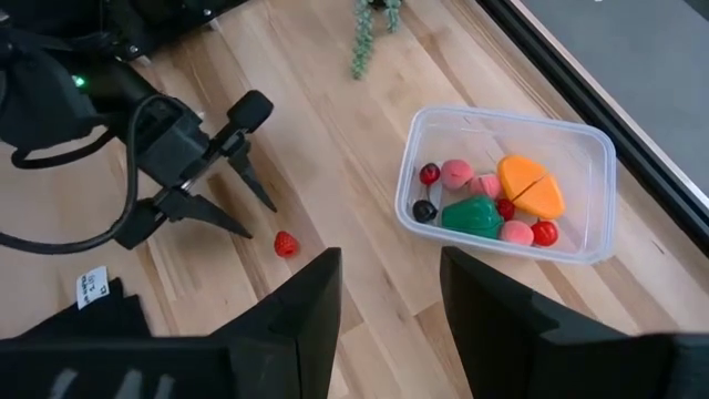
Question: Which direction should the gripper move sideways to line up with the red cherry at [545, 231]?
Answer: Right

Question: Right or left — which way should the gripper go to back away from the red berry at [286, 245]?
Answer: Right

